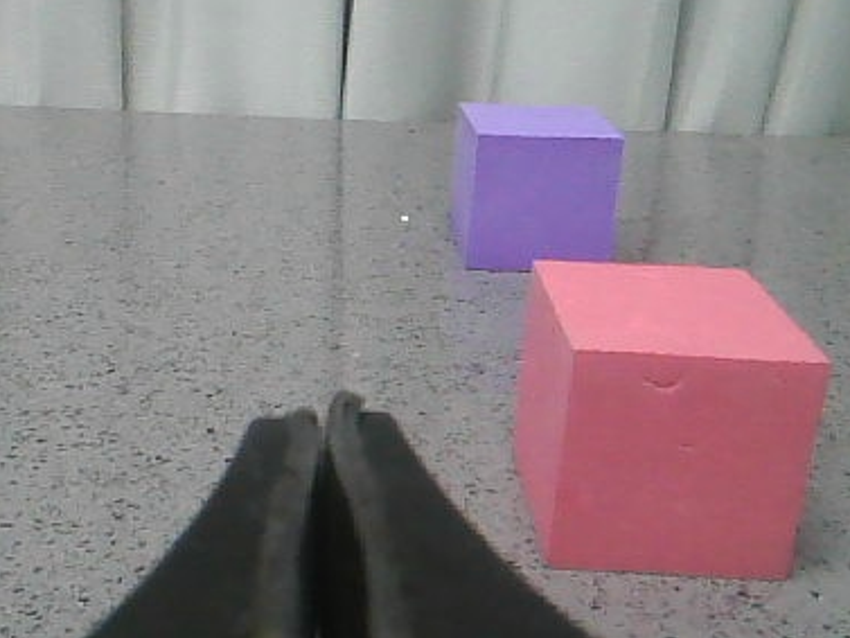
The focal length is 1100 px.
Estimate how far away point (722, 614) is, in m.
0.262
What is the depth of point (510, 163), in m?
0.455
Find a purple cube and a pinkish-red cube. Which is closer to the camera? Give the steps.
Purple cube: pixel (535, 183), depth ≈ 45.8 cm
Pinkish-red cube: pixel (668, 415), depth ≈ 26.1 cm
Depths: 26.1 < 45.8
Closer to the camera: pinkish-red cube
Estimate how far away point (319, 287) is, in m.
0.449
